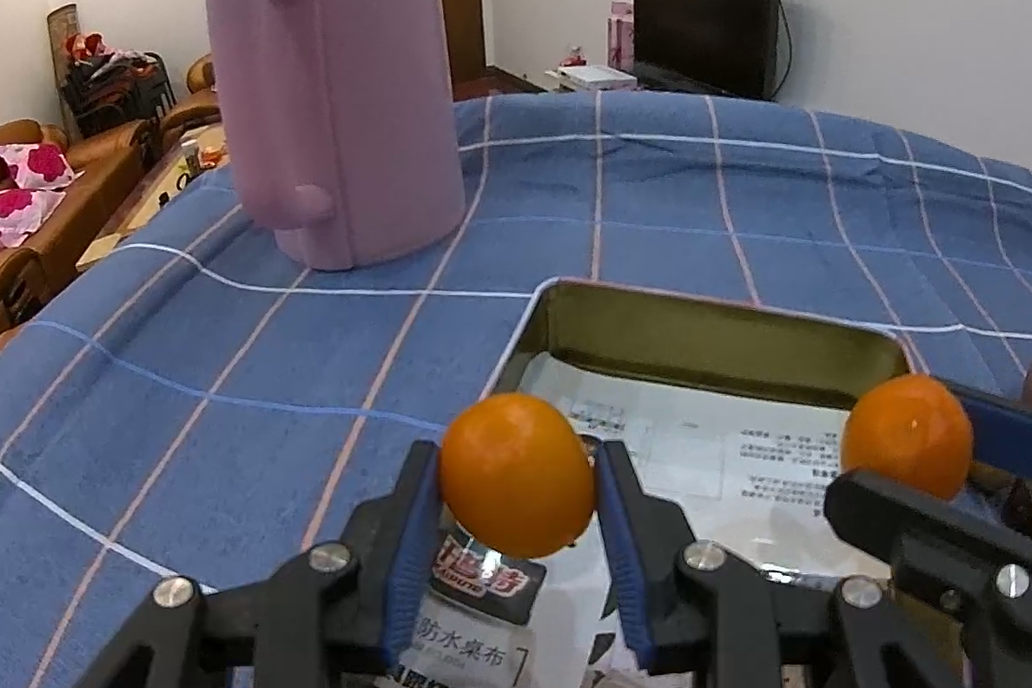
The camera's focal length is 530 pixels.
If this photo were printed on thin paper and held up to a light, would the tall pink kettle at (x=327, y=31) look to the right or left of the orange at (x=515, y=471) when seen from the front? Left.
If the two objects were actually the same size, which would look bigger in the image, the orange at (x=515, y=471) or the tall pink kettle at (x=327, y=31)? The orange.
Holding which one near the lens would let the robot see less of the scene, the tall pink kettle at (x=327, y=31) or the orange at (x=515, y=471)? The tall pink kettle.
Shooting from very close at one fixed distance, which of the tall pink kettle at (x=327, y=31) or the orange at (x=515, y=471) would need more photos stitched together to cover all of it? The tall pink kettle.
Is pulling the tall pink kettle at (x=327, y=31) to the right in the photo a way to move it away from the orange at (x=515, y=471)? No.
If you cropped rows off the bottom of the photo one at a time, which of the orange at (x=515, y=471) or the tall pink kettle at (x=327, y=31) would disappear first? The orange.
